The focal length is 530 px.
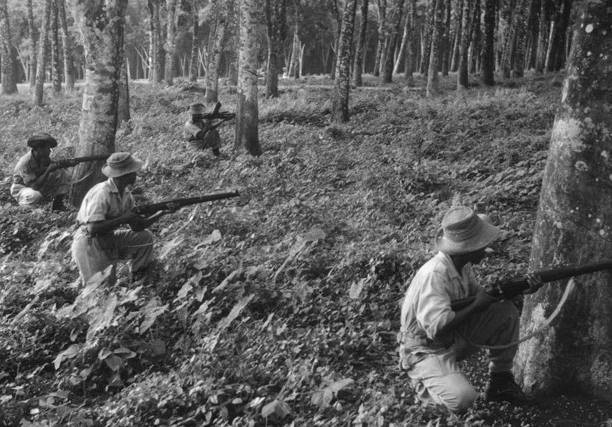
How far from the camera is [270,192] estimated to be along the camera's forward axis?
30.6ft

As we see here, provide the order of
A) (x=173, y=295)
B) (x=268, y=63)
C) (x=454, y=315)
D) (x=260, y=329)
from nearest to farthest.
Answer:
(x=454, y=315)
(x=260, y=329)
(x=173, y=295)
(x=268, y=63)

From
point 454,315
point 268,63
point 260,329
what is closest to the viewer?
point 454,315

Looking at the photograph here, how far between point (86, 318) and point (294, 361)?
7.22 feet

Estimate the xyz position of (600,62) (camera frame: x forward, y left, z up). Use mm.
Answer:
(3482, -1939, 997)

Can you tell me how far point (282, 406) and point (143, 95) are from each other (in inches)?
830

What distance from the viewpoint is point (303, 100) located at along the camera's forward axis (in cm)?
1822

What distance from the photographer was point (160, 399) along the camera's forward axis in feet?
12.8

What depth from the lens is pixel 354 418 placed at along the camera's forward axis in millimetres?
3834

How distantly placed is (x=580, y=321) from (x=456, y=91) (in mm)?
17463

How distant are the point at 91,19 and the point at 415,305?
24.8 ft

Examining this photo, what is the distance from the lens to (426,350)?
3.98 meters

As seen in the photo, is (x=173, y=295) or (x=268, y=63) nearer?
(x=173, y=295)

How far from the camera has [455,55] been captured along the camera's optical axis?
35.0 metres

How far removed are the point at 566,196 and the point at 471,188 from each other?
17.9ft

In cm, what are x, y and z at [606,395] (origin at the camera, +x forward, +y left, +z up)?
(381, -217, -131)

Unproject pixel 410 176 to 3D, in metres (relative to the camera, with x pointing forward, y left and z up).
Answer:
(9.38, -1.86, 0.66)

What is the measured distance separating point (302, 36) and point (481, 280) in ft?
127

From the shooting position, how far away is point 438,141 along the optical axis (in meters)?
12.2

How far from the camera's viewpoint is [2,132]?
15.4 m

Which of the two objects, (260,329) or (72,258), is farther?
(72,258)

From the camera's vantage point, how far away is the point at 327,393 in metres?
3.85

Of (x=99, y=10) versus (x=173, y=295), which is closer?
(x=173, y=295)
